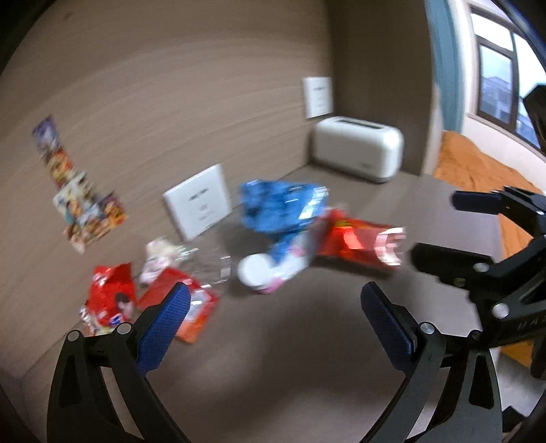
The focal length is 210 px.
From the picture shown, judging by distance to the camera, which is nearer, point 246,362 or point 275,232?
point 246,362

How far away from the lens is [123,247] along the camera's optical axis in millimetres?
222

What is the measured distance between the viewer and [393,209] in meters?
0.292

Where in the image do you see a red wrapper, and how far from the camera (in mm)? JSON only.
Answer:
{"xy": [109, 296], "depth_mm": 170}

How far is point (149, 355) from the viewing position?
0.062m

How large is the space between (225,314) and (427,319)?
212mm

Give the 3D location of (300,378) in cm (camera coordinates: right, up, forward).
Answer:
(2.4, -12.7, 14.3)

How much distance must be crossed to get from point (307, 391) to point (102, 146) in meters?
0.308

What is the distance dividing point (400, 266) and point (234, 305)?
7.65 inches

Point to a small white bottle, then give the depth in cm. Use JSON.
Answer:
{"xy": [256, 270], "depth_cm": 18.8}

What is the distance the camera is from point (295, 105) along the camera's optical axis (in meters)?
0.332

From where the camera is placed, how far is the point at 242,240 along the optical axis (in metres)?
0.281

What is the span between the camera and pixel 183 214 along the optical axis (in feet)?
0.861

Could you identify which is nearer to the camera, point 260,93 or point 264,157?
point 260,93

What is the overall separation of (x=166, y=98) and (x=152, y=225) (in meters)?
0.161

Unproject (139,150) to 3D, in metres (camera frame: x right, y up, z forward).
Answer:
(-0.151, 0.089, 0.192)

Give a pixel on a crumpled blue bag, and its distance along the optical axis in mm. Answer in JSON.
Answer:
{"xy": [276, 204], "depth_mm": 205}

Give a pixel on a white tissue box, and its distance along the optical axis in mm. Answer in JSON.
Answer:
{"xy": [358, 150], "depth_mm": 334}

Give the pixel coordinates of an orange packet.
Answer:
(194, 313)

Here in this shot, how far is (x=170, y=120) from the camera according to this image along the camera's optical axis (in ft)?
0.664

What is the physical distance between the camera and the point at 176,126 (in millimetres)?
213

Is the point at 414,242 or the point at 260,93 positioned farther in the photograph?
the point at 260,93

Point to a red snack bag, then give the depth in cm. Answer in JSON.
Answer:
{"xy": [358, 242], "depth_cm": 20.5}
